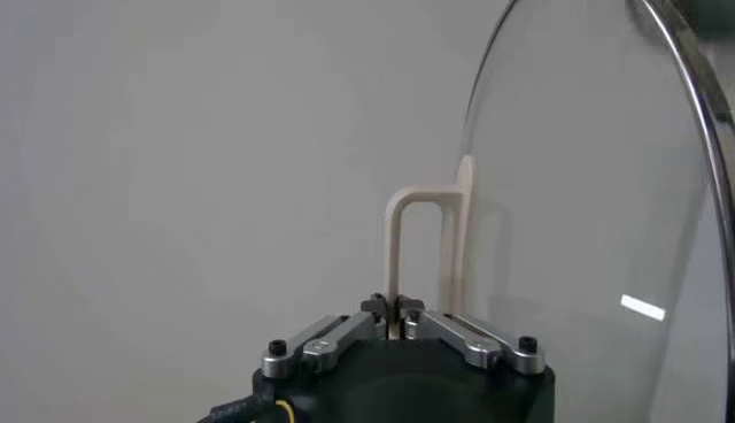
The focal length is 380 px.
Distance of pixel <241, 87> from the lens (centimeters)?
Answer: ~50.7 cm
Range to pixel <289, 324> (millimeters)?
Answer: ~556 mm
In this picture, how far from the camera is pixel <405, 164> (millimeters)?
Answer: ~495 mm
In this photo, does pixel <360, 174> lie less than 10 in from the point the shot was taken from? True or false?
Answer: false
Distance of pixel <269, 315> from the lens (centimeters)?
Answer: ~55.3 cm
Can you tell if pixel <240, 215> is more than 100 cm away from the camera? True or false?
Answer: false
